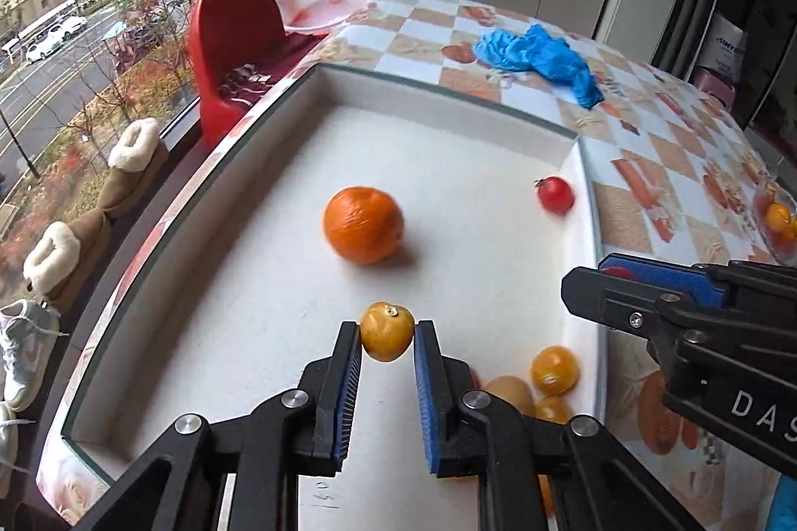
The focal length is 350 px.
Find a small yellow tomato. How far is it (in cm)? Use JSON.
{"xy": [387, 331], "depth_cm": 11.4}
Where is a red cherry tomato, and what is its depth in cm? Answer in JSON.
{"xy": [556, 194], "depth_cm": 20.7}
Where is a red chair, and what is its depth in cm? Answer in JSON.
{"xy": [233, 40], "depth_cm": 70.2}
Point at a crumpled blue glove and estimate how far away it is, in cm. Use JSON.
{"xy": [538, 60], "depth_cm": 33.9}
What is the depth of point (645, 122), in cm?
33.0
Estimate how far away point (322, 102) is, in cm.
26.3
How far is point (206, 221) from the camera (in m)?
0.171
